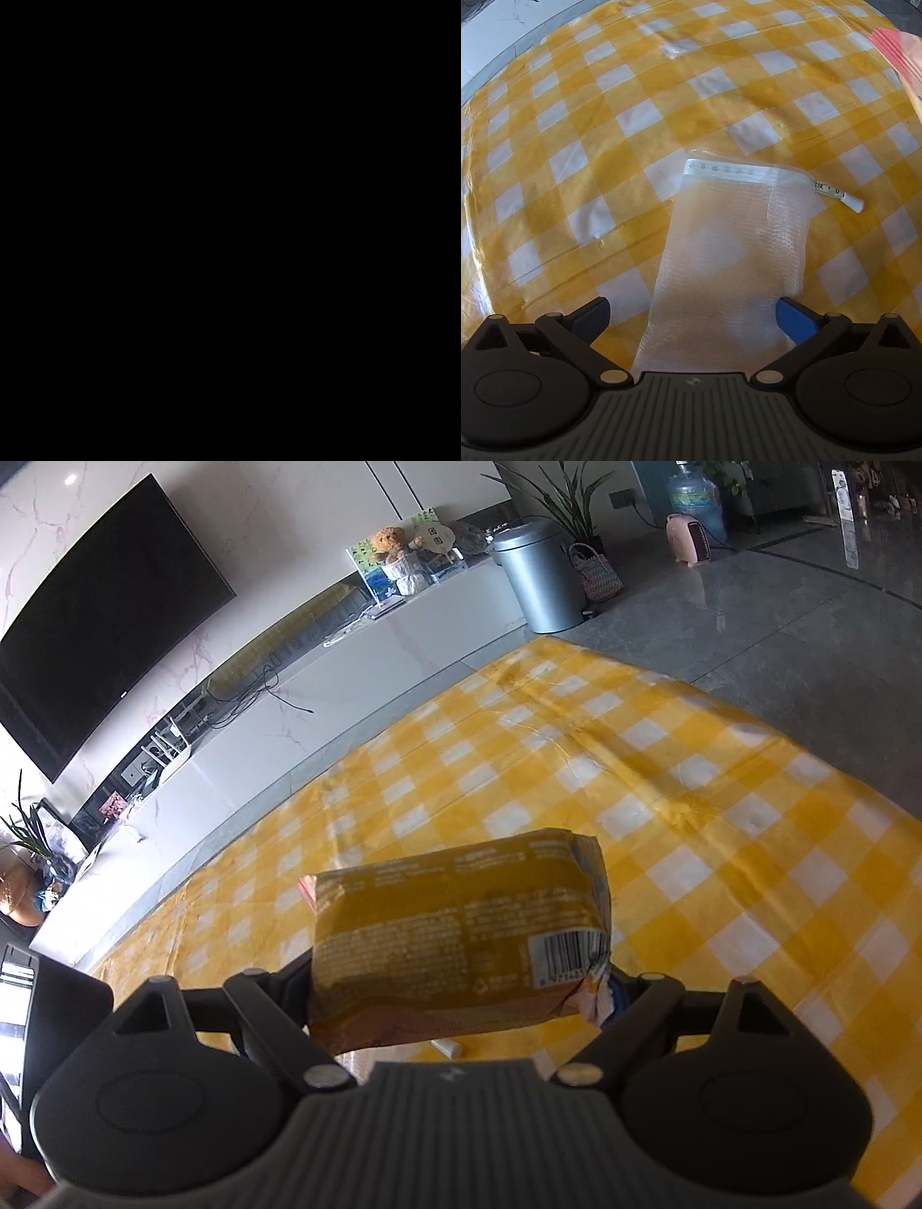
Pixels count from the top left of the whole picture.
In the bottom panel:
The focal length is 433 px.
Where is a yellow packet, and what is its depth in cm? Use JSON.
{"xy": [455, 938], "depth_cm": 10.3}
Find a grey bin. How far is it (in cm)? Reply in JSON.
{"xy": [539, 579], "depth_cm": 124.7}
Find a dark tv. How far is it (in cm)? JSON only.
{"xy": [109, 656], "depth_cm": 113.7}
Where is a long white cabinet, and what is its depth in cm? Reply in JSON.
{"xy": [345, 691], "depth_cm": 148.1}
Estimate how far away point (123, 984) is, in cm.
41.2
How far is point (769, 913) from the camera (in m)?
0.174
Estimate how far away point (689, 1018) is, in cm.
7.6
